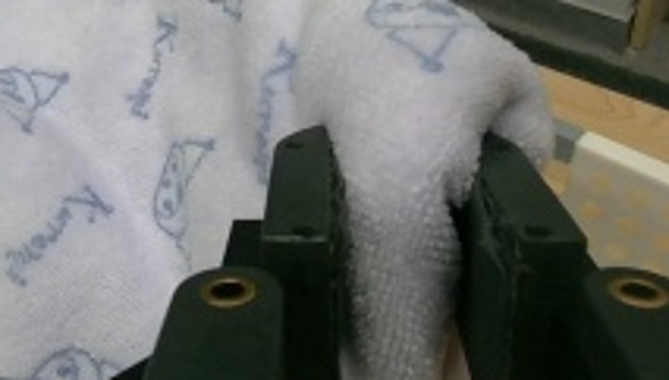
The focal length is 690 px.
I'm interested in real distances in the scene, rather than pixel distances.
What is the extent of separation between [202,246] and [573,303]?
0.238 feet

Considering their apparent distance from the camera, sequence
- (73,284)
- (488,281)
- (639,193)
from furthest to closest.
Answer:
1. (639,193)
2. (73,284)
3. (488,281)

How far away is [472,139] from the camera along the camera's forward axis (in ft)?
0.30

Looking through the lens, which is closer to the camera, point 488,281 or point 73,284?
point 488,281

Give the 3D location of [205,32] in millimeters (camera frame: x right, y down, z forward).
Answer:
(-28, -34, 146)

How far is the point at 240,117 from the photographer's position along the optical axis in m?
0.13

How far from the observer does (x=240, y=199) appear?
0.12 metres

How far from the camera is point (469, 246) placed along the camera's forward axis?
8.9cm

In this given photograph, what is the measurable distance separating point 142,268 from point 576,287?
8.7cm

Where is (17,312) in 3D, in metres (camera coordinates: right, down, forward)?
(-0.060, 0.023, 0.130)

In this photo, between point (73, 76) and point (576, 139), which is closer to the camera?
point (73, 76)

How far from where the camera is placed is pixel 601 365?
66mm

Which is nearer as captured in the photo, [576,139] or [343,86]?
[343,86]

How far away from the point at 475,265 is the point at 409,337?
12mm

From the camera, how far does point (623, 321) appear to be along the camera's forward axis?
6.6 cm

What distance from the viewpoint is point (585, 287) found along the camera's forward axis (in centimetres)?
7.2

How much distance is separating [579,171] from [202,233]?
19.7 cm

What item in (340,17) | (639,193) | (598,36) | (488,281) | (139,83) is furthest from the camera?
(598,36)

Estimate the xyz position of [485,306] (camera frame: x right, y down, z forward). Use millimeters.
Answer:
(18, 14, 83)

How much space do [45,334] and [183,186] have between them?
0.04 meters

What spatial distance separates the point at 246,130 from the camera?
0.414 ft

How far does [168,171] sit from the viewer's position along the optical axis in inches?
5.64

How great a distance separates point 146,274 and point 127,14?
69 millimetres
